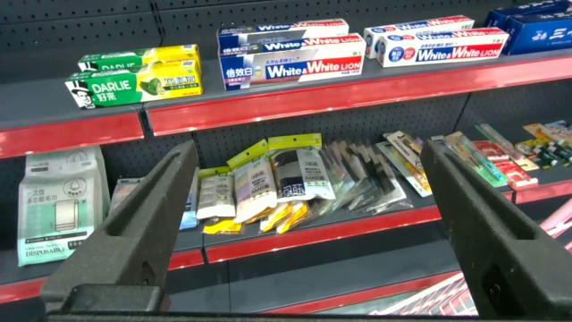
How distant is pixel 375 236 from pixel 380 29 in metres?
0.84

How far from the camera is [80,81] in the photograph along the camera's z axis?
43.0 centimetres

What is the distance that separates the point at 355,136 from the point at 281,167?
0.32 metres

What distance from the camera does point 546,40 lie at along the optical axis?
527 millimetres

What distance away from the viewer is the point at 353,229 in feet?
2.54

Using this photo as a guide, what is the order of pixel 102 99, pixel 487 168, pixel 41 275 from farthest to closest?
pixel 487 168
pixel 41 275
pixel 102 99

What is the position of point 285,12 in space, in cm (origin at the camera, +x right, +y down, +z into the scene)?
(2.1, -35.0, 66.6)

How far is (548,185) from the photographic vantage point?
84.1 cm

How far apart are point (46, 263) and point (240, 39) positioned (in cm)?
71.6

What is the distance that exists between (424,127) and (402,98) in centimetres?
59.0

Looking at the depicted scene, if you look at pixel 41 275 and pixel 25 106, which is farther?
pixel 41 275

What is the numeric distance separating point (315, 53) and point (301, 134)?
44.1cm

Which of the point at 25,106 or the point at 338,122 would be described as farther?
the point at 338,122

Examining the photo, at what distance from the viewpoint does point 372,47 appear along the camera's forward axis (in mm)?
522

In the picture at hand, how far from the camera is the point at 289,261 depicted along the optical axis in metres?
1.11

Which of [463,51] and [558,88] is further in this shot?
[558,88]

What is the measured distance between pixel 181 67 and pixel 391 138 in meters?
0.74

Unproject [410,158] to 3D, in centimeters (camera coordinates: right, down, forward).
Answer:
(41.3, -2.2, 89.7)

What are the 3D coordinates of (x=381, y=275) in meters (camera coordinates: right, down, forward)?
(0.376, 0.394, 1.050)

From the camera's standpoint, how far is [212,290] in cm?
106.4

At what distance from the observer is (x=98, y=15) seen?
61.6 centimetres

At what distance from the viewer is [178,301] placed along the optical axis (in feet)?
3.38

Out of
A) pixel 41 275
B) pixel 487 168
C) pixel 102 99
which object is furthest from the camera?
pixel 487 168
